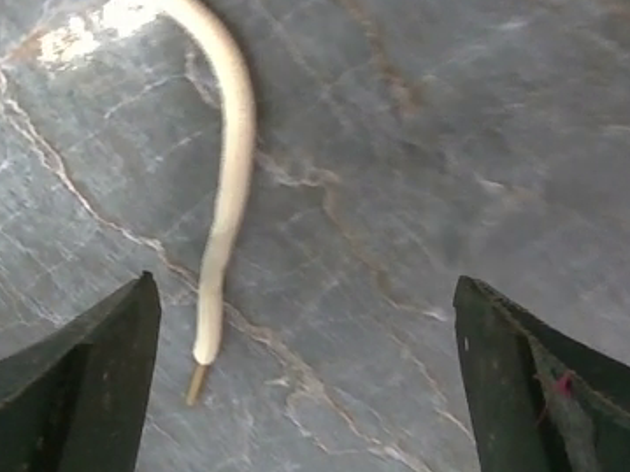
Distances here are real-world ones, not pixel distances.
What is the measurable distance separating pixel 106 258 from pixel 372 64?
78 mm

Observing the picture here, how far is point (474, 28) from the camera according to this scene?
0.407 ft

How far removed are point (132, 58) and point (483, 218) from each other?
80mm

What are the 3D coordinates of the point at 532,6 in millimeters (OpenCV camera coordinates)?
(39, -41, 121)

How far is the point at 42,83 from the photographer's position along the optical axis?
13.5 centimetres

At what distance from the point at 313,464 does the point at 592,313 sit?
3.65 inches

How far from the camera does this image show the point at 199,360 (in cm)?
18.0

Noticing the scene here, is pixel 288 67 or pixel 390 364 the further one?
pixel 390 364

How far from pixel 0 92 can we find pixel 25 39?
0.54 inches

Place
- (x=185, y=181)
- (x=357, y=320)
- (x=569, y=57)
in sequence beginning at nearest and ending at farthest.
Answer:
(x=569, y=57) < (x=185, y=181) < (x=357, y=320)

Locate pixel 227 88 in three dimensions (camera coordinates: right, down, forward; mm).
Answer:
(-17, -29, 133)

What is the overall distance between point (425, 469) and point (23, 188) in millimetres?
136

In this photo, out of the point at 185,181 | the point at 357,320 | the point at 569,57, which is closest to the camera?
the point at 569,57

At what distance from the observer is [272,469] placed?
20.8 cm

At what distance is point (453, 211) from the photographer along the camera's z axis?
0.149m

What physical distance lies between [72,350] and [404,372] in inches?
3.86

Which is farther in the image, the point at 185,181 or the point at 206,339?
the point at 206,339

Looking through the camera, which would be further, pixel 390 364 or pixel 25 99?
pixel 390 364

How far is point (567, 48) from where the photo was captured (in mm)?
125

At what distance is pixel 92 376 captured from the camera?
0.106 metres

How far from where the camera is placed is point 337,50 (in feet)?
0.420

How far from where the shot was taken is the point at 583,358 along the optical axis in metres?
0.101

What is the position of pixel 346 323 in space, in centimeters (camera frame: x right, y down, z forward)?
(0.8, 2.1, 17.1)
